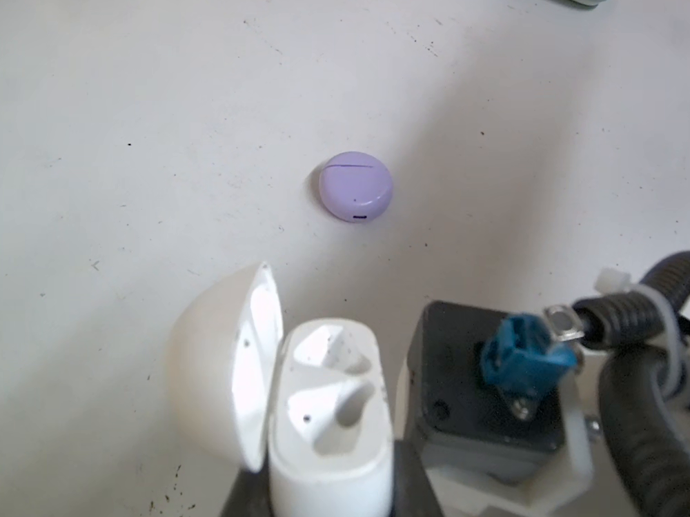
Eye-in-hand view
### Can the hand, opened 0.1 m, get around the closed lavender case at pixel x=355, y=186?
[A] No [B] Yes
[B]

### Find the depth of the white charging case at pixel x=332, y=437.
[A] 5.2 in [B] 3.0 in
[B]

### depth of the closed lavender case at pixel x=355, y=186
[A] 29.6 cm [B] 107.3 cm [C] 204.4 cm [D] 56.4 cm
[A]

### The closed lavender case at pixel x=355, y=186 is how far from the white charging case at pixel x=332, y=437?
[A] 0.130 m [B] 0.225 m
[B]

